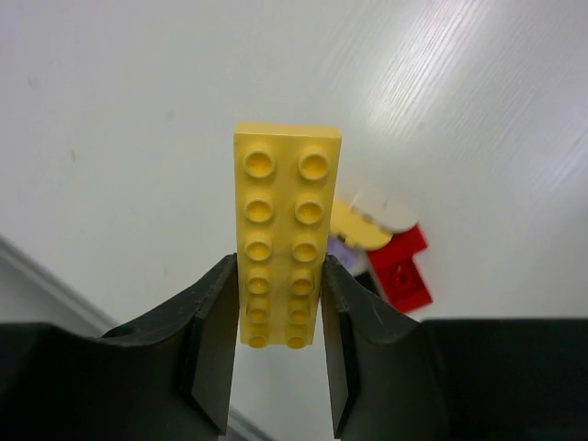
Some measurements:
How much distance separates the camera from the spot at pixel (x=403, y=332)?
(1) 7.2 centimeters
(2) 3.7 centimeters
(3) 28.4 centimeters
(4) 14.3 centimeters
1
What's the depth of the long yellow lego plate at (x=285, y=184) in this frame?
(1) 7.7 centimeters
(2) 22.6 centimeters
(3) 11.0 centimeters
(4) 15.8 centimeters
3
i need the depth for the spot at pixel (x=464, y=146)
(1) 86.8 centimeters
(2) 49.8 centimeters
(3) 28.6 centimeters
3
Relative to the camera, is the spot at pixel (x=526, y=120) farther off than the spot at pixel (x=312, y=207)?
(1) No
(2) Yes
2
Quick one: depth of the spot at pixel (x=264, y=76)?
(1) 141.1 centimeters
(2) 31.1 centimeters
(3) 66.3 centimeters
2
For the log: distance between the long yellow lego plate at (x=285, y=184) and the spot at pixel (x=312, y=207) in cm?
1.2 centimeters.
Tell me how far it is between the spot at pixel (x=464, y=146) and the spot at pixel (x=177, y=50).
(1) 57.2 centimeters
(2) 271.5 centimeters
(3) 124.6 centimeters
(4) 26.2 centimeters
4
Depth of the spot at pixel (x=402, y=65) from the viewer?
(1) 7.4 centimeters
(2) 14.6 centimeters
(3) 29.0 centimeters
3
